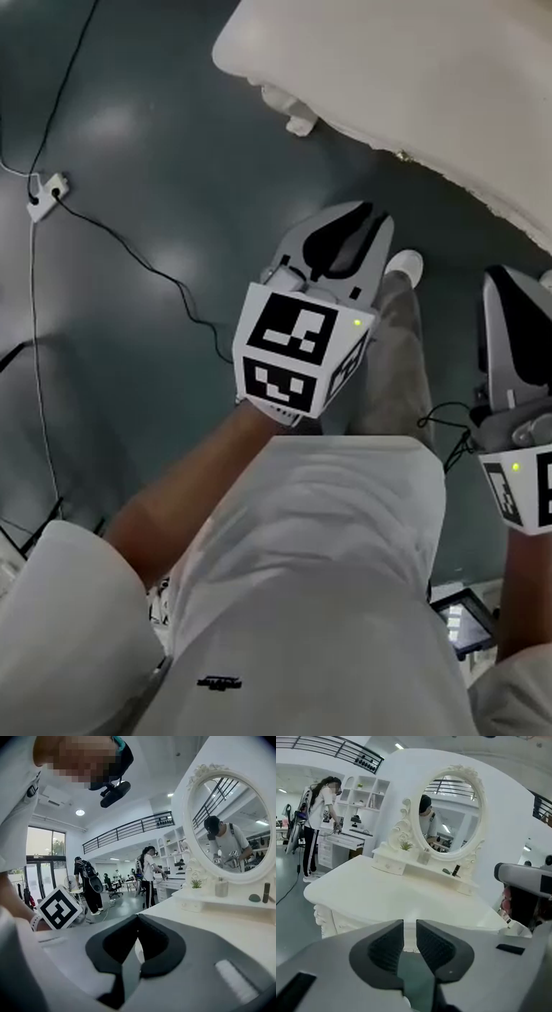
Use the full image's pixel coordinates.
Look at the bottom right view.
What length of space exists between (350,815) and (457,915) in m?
2.392

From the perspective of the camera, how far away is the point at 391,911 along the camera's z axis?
265 millimetres

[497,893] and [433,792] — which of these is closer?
[497,893]

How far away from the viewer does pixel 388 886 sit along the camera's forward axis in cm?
37.5

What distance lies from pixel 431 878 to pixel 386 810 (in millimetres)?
1711

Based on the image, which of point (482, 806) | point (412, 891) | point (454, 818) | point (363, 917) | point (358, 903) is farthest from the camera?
point (454, 818)

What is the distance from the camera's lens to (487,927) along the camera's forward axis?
0.322 m

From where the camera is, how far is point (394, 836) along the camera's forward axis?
507 mm

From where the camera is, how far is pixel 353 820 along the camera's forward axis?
6.919 feet

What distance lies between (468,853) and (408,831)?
0.439 m

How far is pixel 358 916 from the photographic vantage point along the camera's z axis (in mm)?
203

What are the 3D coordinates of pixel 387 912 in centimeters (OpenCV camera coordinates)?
(-7.8, 11.4, 25.3)

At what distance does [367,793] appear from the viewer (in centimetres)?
132.3

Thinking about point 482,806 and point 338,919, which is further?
point 482,806

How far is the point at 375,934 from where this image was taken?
75mm

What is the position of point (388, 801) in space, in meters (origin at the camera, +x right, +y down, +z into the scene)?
(-0.495, -1.414, 1.493)

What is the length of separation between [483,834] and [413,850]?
1.755 feet

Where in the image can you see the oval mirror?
(452, 810)
